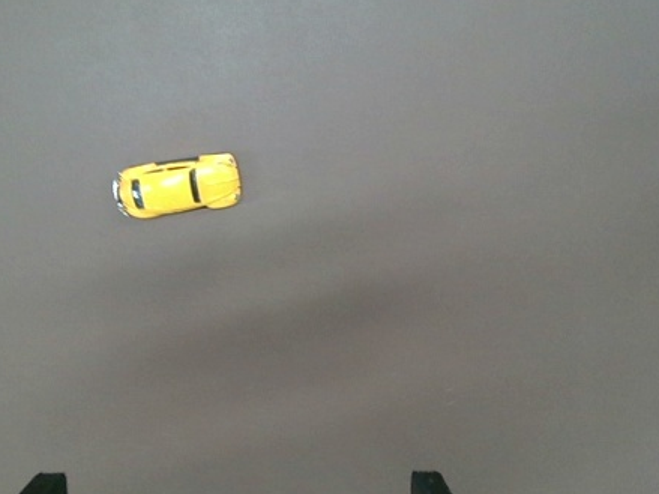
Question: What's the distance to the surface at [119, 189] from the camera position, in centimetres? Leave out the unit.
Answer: 50.5

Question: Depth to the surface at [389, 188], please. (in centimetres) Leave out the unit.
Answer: 54.7

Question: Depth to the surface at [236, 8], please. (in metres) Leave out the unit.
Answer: 0.495

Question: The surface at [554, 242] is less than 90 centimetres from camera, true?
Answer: yes

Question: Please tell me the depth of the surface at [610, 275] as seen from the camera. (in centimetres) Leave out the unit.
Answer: 59.6

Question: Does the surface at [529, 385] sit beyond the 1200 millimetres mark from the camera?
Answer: no

